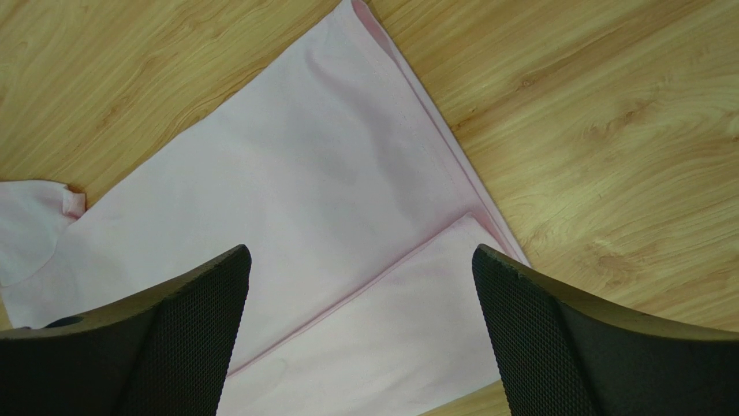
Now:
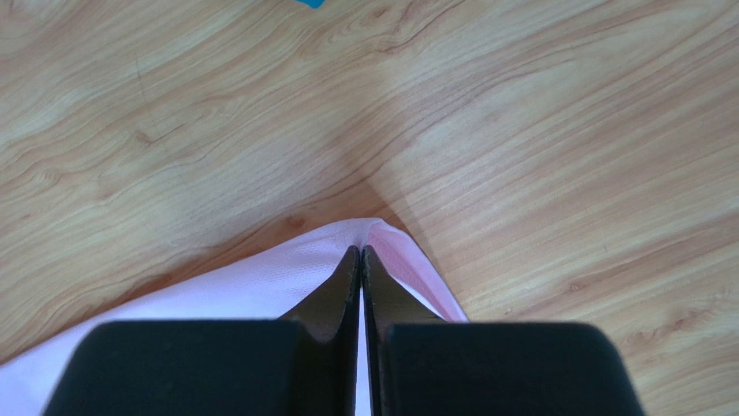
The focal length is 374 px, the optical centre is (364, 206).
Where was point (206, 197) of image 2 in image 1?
[271, 29]
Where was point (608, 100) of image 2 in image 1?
out of view
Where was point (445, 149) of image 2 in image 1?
out of view
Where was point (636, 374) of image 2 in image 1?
[597, 175]
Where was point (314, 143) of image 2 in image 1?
out of view
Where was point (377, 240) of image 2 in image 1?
[373, 50]
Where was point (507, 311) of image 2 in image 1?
[473, 108]
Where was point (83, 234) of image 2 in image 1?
[202, 63]
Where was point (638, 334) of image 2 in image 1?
[593, 128]
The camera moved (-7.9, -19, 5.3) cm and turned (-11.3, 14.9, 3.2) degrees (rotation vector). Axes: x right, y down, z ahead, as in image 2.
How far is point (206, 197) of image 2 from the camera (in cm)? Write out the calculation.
In image 1: (271, 29)
Lens distortion: small
With the camera's turn undone = (271, 29) rotated by (11.3, -14.9, -3.2) degrees = (120, -92)
Shift in y = -92 - 197 = -289 px
Pixels from centre = -92 - 206 = -298 px
Depth = (focal length * move down - pixels from centre * move ahead) / shift = (374 * (-19) - (-298) * 5.3) / (-289) = (-7106 - (-1579.4)) / (-289) = -5526.6 / (-289) = 19.1 cm
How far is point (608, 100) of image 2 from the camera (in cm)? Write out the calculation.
In image 1: out of view, so can't triangulate
Depth by eye ≈ 17.0 cm
